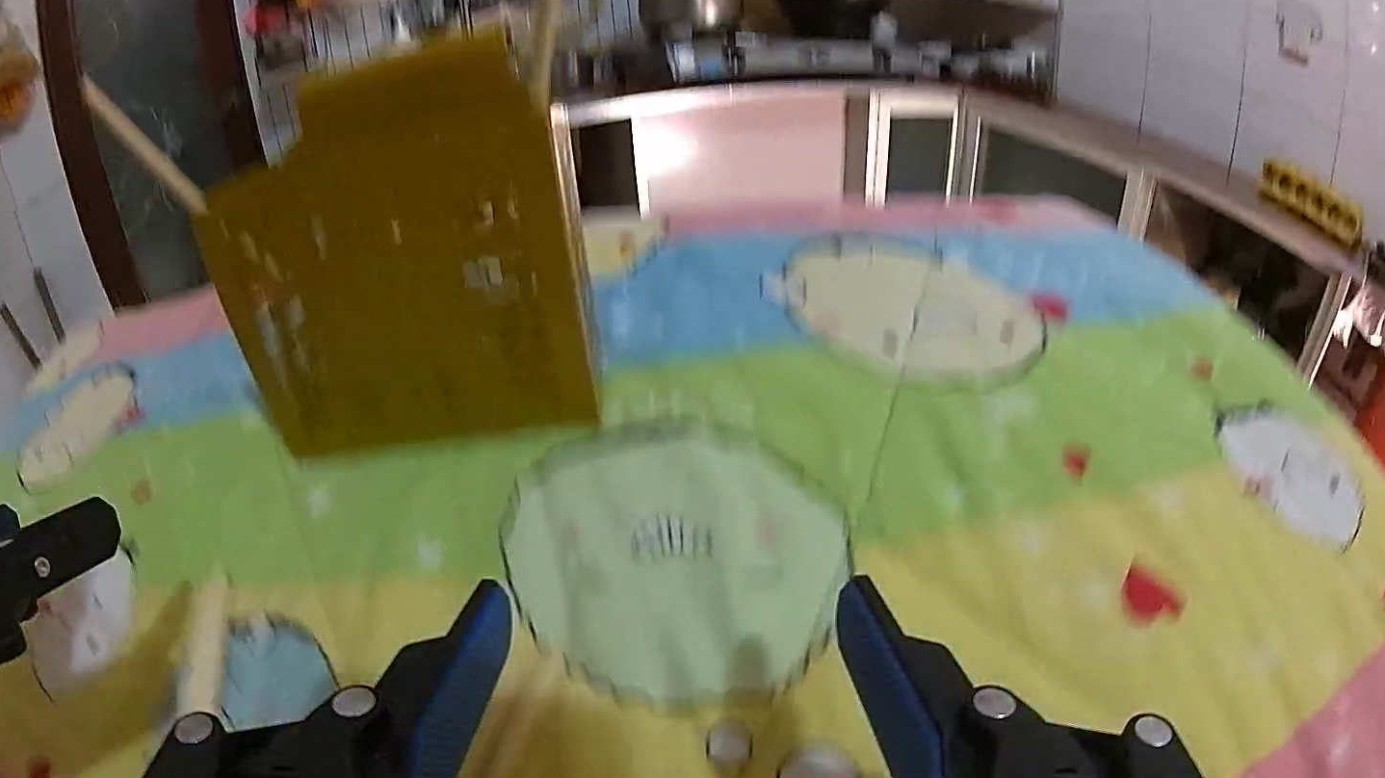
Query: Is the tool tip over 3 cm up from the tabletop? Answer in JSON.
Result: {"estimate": true}
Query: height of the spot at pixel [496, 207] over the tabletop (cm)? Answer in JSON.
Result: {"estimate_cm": 9.2}
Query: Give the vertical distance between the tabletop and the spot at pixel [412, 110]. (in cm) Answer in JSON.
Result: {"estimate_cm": 12.4}
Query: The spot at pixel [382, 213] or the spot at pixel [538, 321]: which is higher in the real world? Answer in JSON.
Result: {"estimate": "spot at pixel [382, 213]"}
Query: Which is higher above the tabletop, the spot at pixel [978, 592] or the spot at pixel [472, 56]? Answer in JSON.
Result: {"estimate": "spot at pixel [472, 56]"}
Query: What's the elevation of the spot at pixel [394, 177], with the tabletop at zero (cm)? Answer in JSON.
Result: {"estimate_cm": 11.1}
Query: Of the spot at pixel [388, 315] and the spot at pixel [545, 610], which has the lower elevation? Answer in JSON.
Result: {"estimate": "spot at pixel [545, 610]"}
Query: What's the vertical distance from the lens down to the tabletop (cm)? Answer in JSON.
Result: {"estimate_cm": 15.3}
